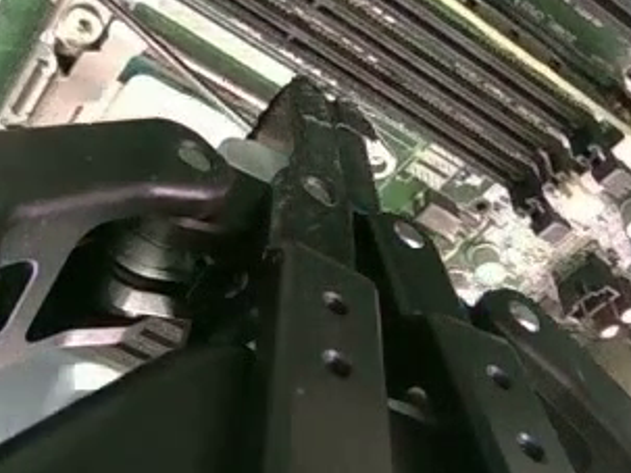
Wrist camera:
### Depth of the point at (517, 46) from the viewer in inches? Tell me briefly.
Around 7.6 inches.

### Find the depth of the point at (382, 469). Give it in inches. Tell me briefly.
2.9 inches.

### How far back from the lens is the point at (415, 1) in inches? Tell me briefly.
Somewhere near 7.2 inches.

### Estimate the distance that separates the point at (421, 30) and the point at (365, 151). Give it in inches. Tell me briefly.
I'd say 2.2 inches.

